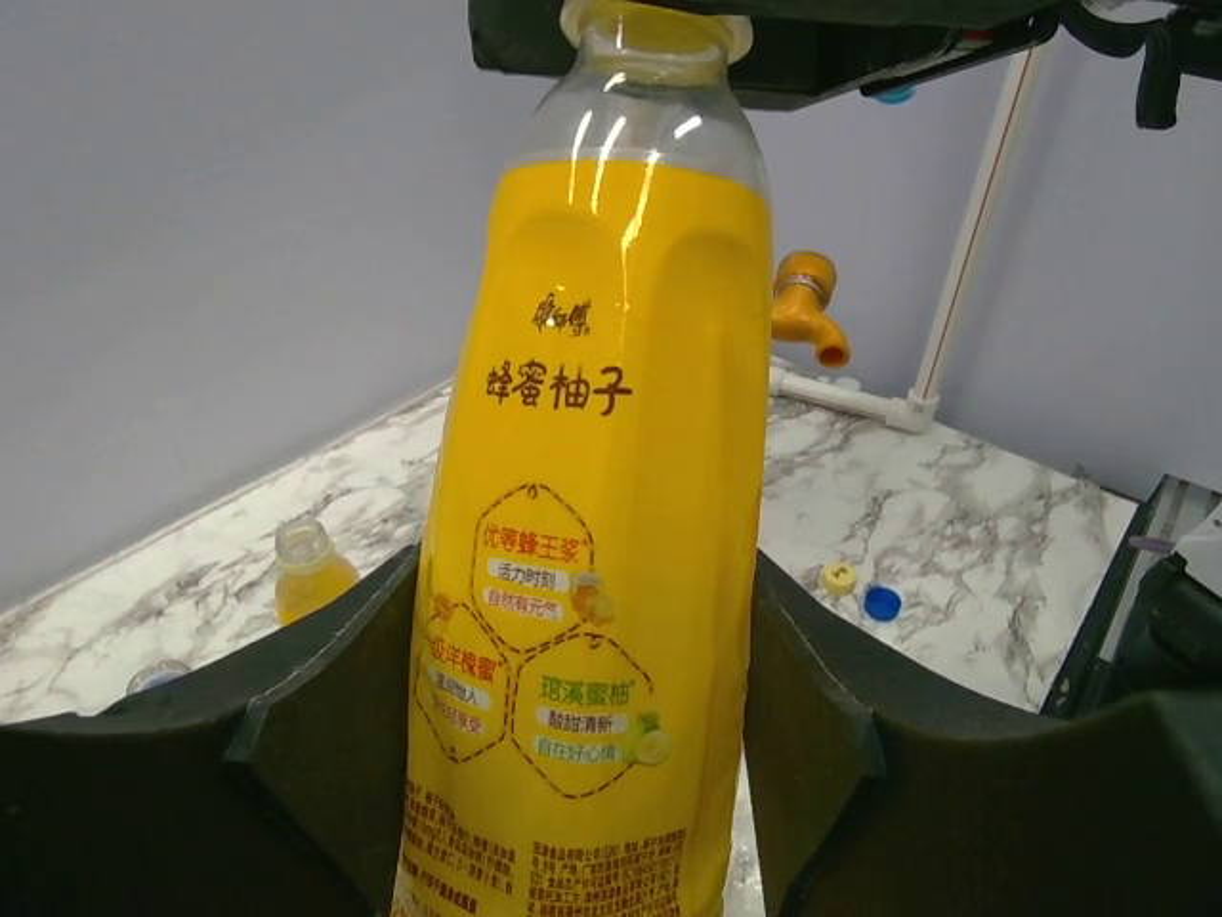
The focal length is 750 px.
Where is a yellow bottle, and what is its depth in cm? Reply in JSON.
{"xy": [587, 562], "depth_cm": 10.4}
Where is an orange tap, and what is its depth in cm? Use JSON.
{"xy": [804, 287], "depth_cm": 46.3}
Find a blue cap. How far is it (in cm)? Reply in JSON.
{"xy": [881, 602], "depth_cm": 65.7}
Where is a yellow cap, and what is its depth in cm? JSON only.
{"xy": [837, 577], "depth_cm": 67.8}
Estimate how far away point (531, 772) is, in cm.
10.4
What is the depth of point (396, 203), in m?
0.790
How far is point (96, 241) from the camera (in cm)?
59.1
